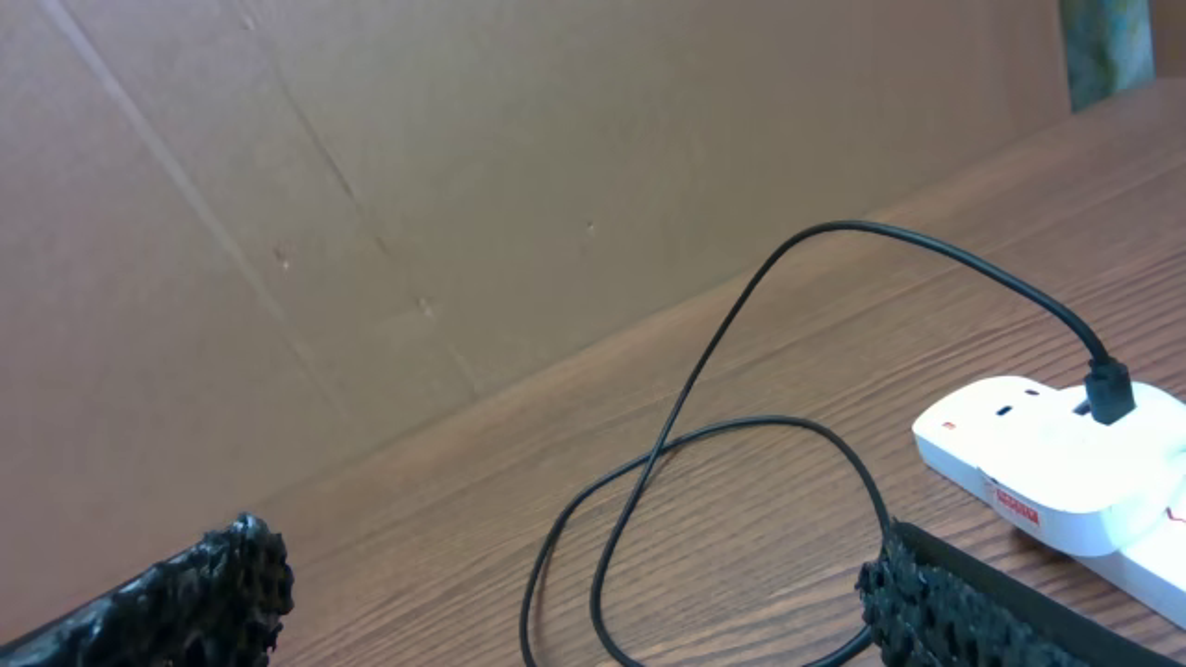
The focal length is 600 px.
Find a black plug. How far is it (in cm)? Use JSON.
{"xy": [1109, 382], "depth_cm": 22.2}
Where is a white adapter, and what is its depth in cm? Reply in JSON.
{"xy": [1081, 478], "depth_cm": 21.5}
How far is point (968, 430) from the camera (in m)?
0.29
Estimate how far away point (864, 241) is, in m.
0.55
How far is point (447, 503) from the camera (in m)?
0.51
